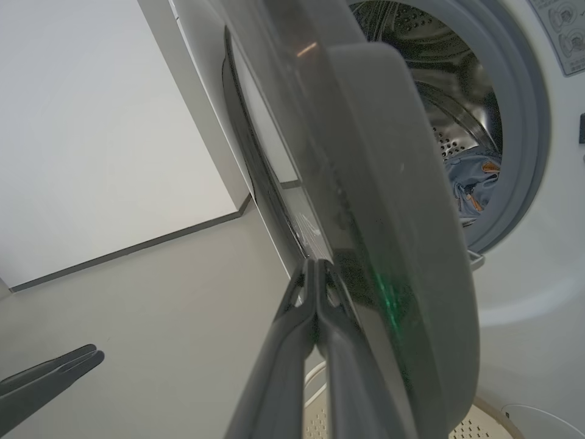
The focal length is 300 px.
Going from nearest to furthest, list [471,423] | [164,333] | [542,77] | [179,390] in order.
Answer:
[542,77]
[471,423]
[179,390]
[164,333]

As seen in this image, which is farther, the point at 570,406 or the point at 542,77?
the point at 570,406

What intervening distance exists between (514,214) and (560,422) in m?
0.262

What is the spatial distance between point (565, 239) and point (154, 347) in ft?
3.159

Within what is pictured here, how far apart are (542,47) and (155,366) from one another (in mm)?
954

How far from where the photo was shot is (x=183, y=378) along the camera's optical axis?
73.8cm

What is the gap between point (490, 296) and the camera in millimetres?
311

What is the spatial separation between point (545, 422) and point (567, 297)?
206 mm

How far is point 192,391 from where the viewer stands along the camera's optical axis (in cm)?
69.6

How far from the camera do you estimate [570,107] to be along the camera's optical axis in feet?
0.624

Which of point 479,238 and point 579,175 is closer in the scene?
point 579,175

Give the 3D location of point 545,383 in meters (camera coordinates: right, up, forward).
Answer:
(0.273, -0.177, 0.299)

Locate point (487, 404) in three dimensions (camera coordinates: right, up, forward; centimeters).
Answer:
(23.9, -22.7, 34.7)

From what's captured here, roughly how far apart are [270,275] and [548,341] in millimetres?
800

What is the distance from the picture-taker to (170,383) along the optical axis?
0.734 m

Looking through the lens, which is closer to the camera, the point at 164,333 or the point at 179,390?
the point at 179,390

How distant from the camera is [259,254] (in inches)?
45.03

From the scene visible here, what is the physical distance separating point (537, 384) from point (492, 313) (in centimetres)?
9.6

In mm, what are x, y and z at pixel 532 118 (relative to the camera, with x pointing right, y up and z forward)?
(180, 76, 210)

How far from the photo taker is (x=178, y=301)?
41.54 inches

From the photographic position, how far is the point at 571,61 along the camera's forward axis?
6.99 inches

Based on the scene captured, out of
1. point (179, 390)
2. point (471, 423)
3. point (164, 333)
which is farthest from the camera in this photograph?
point (164, 333)

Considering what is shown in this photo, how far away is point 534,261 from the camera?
26.1 centimetres
